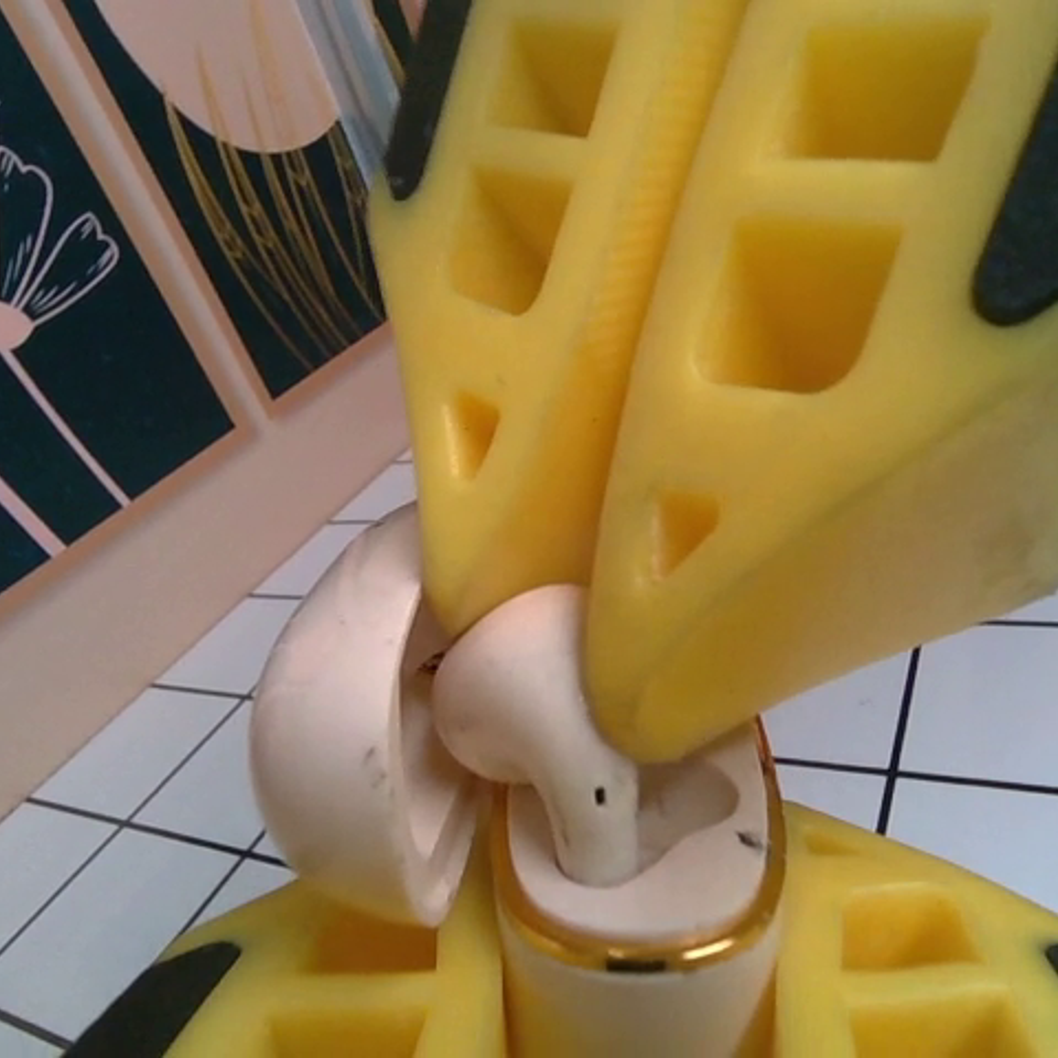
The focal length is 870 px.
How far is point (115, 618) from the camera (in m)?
0.58
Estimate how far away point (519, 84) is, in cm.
6.6
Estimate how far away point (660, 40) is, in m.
0.06
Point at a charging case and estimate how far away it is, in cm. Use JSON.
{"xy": [627, 997], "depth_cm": 5.6}
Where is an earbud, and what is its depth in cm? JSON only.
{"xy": [519, 695], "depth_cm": 5.9}
